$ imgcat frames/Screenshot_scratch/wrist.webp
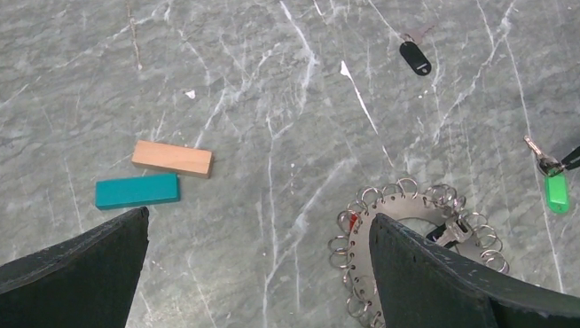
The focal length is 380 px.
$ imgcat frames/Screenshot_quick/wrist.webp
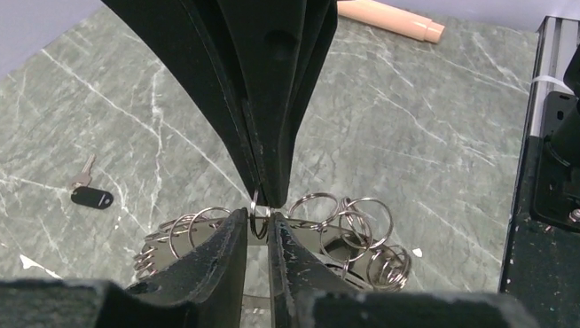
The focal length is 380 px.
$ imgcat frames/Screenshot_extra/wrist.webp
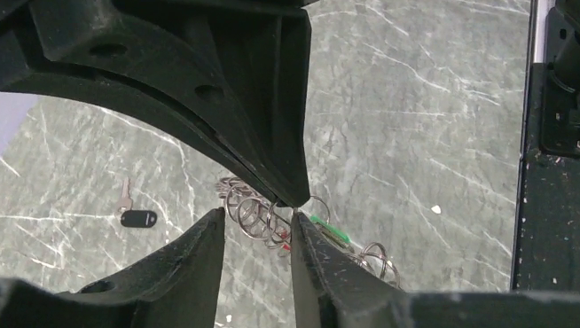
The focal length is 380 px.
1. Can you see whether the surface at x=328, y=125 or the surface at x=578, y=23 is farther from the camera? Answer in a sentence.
The surface at x=328, y=125 is the farther one.
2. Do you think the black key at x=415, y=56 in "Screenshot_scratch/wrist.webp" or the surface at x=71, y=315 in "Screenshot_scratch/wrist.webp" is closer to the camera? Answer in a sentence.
The surface at x=71, y=315 in "Screenshot_scratch/wrist.webp" is nearer the lens.
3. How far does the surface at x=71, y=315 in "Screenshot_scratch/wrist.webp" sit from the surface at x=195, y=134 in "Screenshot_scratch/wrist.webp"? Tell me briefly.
0.318 m or so.
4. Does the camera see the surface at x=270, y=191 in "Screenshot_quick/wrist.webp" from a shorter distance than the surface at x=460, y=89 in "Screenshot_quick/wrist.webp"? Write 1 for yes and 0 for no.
1
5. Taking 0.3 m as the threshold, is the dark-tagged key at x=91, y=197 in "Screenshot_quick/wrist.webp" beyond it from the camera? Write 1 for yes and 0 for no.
1
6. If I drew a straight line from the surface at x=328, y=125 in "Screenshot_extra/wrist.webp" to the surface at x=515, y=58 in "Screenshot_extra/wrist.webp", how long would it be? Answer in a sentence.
They're about 0.233 m apart.
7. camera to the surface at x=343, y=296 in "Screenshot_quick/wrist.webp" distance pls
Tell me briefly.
Depth: 0.033 m.
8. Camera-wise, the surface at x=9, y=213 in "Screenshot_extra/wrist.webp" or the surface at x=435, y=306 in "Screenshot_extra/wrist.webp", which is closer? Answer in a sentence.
The closer one is the surface at x=435, y=306 in "Screenshot_extra/wrist.webp".
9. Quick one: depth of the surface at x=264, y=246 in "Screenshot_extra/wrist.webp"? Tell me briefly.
0.423 m or so.
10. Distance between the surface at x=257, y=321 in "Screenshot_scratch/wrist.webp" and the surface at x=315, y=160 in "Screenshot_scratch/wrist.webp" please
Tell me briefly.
Best guess: 0.168 m.
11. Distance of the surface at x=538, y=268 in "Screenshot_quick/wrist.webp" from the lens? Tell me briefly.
About 0.354 m.
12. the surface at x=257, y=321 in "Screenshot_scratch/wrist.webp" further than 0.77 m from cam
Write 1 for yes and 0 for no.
0
